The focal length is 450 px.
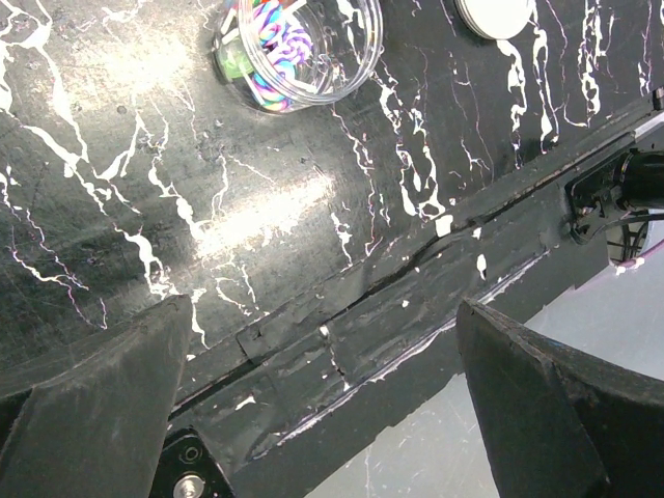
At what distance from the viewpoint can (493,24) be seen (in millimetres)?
371

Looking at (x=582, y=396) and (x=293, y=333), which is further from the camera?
(x=293, y=333)

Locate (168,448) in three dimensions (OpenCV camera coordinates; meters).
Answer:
(-0.109, 0.133, 0.294)

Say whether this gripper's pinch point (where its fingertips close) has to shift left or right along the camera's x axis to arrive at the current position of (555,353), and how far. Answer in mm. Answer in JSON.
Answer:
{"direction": "right", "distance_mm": 50}

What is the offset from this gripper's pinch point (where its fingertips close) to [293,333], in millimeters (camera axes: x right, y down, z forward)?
(-26, 44, 184)

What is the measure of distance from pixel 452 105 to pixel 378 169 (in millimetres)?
91

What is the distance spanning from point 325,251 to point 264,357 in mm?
89

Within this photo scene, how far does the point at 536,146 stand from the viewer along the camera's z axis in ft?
1.405

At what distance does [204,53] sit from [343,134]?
0.108 metres

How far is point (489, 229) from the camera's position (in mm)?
417

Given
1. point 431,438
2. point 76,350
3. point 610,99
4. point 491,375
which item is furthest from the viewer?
point 610,99

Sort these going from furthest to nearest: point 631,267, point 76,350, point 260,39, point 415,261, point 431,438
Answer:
point 631,267
point 431,438
point 415,261
point 260,39
point 76,350

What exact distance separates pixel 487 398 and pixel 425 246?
0.267 m

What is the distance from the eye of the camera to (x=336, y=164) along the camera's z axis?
0.327 m

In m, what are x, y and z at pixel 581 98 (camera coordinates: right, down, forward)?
(0.251, -0.152, 0.450)

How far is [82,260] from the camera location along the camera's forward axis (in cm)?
25.6

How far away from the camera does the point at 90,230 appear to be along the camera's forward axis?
255 millimetres

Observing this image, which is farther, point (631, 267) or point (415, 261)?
point (631, 267)

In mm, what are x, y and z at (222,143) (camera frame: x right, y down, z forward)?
(-70, -67, 285)

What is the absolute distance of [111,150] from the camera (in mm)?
255

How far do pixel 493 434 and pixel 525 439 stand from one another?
0.020 m

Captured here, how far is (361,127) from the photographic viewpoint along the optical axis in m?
0.333

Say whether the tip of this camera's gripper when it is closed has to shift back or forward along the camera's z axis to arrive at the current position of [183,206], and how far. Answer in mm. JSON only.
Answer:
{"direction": "forward", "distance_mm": 129}

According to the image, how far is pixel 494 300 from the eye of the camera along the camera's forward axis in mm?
424

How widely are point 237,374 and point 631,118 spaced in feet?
1.644

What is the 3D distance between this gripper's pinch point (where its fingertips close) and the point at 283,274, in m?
0.172

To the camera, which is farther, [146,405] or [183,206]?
[183,206]
